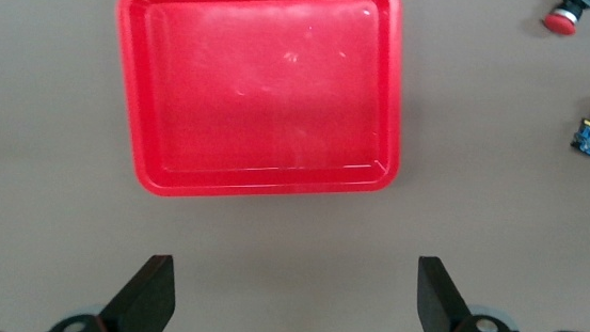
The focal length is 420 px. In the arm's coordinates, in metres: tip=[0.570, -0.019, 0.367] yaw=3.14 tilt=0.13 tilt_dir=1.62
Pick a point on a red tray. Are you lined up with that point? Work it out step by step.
Red tray: at (260, 84)
Where the gripper would land: (312, 94)
Error right in the picture ≈ -0.065 m
Error up in the picture ≈ 0.014 m
Picture right, in the arm's axes = (cos(yaw), sin(yaw)) = (cos(3.14), sin(3.14)) = (-1.000, 0.002)
Picture up, in the arm's axes = (-sin(yaw), cos(yaw)) = (-0.002, -1.000)
Move = error right * picture right + error up * picture up = -0.065 * (-1.000, 0.002) + 0.014 * (-0.002, -1.000) = (0.065, -0.014) m
New position = tip + move = (0.570, -0.019) + (0.065, -0.014) = (0.635, -0.033) m
Distance to move = sqrt(0.065^2 + (-0.014)^2) = 0.066 m
Lined up (within 0.02 m)? 0.066 >= 0.02, so no
